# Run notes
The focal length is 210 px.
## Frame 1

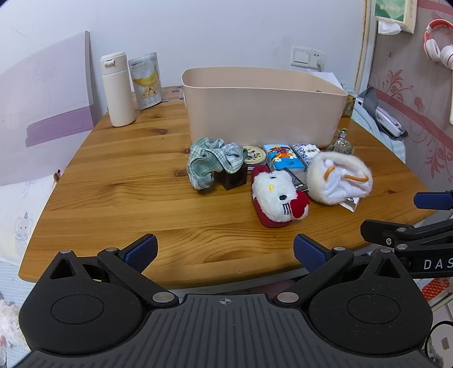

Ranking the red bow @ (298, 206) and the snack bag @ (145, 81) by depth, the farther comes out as the snack bag.
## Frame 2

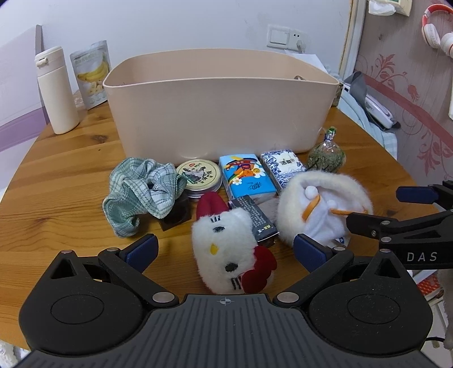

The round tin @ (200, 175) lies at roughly 227 mm from the camera.
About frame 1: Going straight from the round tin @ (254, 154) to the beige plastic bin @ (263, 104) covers 77 mm.
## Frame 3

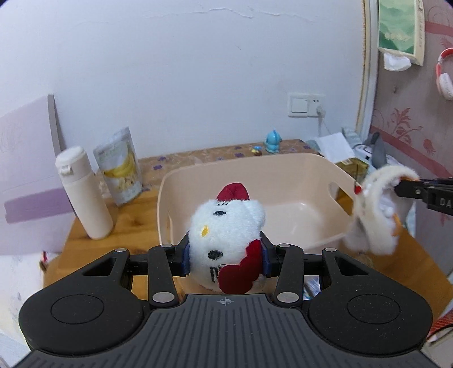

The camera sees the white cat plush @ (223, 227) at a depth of 120 mm.
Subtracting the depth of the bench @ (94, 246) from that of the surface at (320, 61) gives 278 mm.
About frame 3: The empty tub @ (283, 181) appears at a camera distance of 405 mm.
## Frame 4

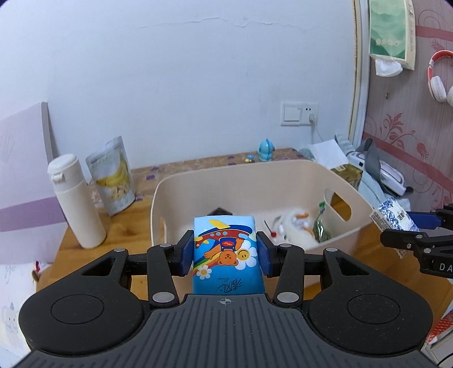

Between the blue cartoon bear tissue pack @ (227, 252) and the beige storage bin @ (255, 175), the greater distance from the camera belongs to the beige storage bin.
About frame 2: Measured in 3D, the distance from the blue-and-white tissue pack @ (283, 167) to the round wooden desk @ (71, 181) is 285 mm.
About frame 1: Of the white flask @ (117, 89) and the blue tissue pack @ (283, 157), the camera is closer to the blue tissue pack.
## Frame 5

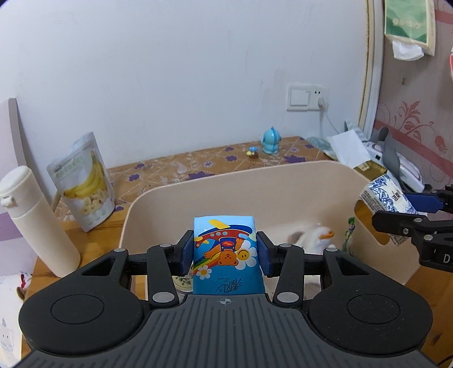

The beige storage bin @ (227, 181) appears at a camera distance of 260 mm.
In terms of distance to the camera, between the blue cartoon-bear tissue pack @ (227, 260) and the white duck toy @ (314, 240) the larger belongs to the white duck toy.
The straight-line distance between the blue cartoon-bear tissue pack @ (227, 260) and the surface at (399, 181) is 601 mm.
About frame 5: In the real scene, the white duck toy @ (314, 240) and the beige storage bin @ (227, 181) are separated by 136 mm, point to point.
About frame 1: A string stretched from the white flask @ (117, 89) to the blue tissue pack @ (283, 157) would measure 380 mm.
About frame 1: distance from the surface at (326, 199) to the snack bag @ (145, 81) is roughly 531 mm
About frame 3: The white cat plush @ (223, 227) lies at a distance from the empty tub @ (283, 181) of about 308 mm.
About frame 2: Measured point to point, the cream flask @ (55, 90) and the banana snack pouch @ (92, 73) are 134 mm apart.
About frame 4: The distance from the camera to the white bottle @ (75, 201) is 293 mm.
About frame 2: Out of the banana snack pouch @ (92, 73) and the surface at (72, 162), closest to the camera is the surface at (72, 162).
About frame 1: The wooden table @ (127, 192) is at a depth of 282 mm.
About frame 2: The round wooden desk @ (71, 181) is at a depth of 239 mm.
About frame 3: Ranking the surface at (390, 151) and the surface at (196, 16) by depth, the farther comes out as the surface at (390, 151).
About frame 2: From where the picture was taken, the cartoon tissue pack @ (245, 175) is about 229 mm away.
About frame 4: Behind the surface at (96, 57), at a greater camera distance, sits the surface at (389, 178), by 100 mm.
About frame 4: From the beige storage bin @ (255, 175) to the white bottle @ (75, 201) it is 325 mm.
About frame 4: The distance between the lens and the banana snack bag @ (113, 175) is 426 mm.
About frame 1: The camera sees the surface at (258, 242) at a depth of 224 mm.
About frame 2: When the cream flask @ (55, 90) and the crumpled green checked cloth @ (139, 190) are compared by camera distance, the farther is the cream flask.
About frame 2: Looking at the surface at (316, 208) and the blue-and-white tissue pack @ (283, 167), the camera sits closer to the surface at (316, 208).
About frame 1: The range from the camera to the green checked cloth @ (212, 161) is 250 mm.
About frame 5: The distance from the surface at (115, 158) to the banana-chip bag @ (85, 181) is 224 mm.
